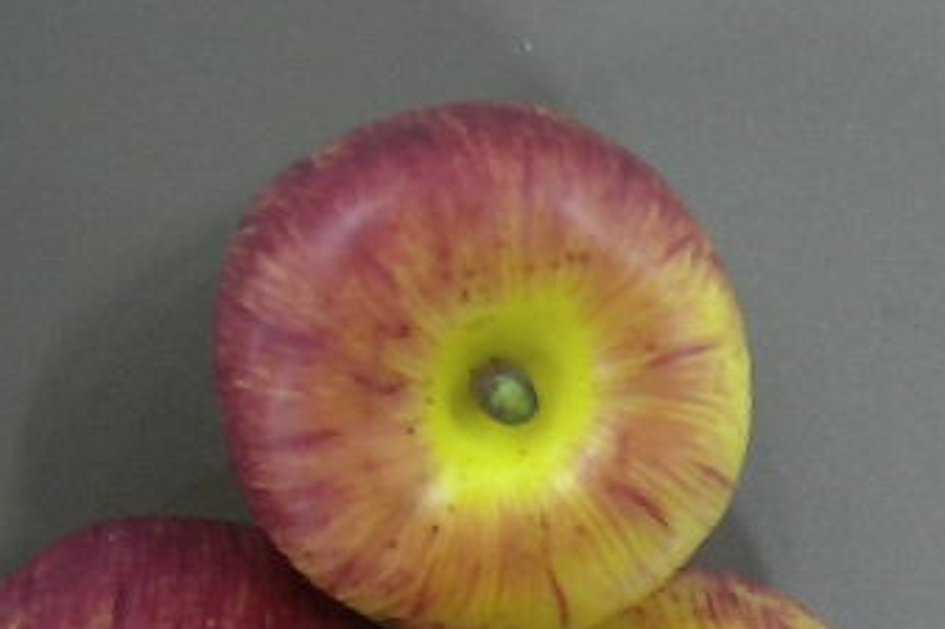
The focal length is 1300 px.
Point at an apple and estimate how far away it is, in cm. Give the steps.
Location: (485, 362)
Opposite edges: (216, 371), (747, 371)
Span in the image = 747 - 216 = 531 px
Real span ≈ 6.2 cm
Depth = focal length · real span / span in the image = 1300 · 6.2 / 531 = 15.2 cm
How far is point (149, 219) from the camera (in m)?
0.207
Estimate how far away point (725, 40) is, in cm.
20.7
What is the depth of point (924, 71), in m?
0.209
